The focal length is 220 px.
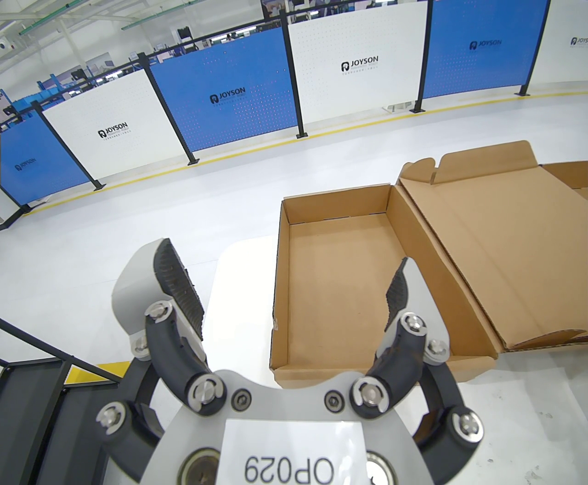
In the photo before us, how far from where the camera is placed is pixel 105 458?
69.0 cm

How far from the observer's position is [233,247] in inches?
17.96

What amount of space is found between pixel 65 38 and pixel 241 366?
6267 mm

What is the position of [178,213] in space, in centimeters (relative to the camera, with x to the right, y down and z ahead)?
(-93.1, -27.7, 189.3)

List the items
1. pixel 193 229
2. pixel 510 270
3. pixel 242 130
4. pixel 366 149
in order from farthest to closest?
pixel 242 130
pixel 366 149
pixel 193 229
pixel 510 270

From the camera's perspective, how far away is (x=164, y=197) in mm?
2151

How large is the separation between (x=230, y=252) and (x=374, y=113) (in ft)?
9.483

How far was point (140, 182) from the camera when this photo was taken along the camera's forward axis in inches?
99.28

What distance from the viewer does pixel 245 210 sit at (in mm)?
1740

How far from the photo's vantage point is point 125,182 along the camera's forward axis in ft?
8.553

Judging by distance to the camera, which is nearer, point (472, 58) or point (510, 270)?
point (510, 270)

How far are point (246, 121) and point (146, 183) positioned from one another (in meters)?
1.347

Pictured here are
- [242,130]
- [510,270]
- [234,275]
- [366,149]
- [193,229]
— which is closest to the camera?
[510,270]

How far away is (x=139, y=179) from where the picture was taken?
2.581 metres

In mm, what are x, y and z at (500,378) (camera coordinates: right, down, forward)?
(243, 149, 224)

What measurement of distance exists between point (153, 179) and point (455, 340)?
295.6 cm

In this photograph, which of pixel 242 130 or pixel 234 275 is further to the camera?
pixel 242 130

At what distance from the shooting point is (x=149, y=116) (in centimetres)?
228.9

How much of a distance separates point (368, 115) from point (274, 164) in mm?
1384

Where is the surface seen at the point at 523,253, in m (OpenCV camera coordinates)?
(0.316, 0.010, 0.269)

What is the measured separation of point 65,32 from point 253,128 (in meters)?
4.211

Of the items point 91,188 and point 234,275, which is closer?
point 234,275

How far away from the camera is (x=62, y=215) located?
2.365 m
